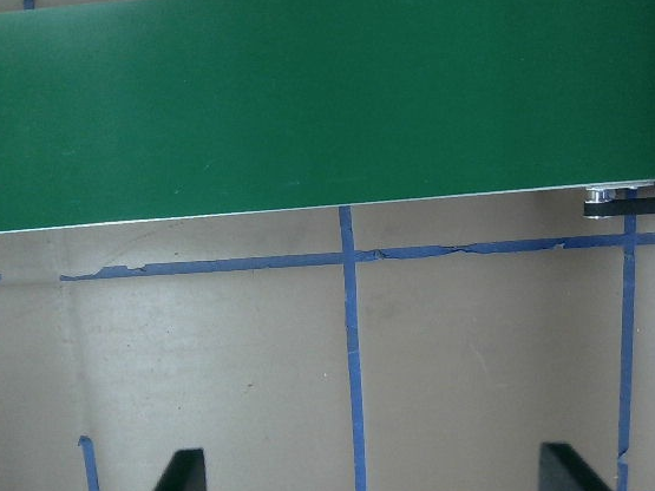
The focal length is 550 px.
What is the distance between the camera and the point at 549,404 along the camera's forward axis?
48.4 centimetres

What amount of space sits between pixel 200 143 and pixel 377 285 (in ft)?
0.618

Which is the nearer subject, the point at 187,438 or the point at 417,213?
the point at 417,213

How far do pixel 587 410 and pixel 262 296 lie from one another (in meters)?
0.305

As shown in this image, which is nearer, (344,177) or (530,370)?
(344,177)

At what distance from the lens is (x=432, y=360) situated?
0.479 meters

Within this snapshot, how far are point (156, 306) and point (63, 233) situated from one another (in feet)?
0.326

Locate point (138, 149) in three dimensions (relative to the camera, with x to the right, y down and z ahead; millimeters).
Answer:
(-133, -68, 388)

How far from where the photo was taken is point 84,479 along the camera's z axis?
19.63 inches

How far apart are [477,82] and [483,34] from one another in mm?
31

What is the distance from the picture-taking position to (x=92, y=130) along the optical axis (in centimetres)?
38.8

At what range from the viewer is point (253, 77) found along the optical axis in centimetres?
38.2

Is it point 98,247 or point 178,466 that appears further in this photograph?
point 98,247

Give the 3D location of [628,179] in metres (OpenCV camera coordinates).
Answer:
(0.210, -0.046, 0.384)

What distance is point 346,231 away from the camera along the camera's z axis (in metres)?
0.464

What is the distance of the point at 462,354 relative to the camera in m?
0.478

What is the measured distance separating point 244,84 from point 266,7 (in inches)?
2.07

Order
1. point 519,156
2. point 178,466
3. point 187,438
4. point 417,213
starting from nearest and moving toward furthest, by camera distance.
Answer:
point 178,466 → point 519,156 → point 417,213 → point 187,438

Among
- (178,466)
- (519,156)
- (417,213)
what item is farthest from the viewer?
(417,213)

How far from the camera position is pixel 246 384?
19.06 inches

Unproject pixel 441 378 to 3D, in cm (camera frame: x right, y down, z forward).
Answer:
(10.1, 11.7, 48.2)

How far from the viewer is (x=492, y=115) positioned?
1.254 feet

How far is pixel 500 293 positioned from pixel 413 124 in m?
0.176
